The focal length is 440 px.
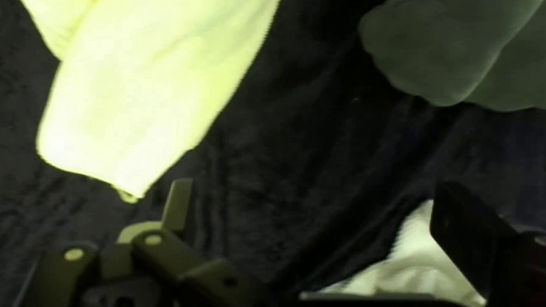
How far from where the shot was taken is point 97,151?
0.239 m

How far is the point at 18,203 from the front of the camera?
0.906 feet

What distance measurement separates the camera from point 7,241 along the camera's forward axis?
284 millimetres

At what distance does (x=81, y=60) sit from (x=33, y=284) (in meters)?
0.131

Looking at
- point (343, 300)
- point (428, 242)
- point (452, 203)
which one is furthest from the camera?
point (428, 242)

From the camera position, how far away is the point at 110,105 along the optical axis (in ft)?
0.724

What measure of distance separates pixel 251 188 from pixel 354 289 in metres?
0.092

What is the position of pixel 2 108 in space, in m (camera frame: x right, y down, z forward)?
(-0.164, -0.027, 0.256)

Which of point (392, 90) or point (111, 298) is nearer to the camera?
point (111, 298)

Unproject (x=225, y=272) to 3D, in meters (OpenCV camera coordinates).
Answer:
(-0.010, 0.025, 0.095)

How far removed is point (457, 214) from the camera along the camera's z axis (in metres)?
0.151

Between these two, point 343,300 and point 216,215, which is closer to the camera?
point 343,300

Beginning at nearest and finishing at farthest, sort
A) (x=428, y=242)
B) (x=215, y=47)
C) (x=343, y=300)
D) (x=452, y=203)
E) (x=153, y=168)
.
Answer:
(x=343, y=300), (x=452, y=203), (x=215, y=47), (x=153, y=168), (x=428, y=242)

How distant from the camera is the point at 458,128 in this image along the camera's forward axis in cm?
27.7

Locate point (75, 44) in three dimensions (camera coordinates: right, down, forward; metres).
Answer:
(-0.092, -0.051, 0.199)

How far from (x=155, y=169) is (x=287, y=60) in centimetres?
10.0

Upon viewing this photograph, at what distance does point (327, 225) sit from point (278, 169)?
5.0 centimetres

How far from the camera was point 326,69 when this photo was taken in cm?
26.1

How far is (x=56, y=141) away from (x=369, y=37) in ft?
0.575

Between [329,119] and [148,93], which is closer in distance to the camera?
[148,93]

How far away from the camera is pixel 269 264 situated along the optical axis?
0.300 meters

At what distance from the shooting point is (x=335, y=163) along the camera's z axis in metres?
0.280

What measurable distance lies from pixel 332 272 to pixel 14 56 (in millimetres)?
240
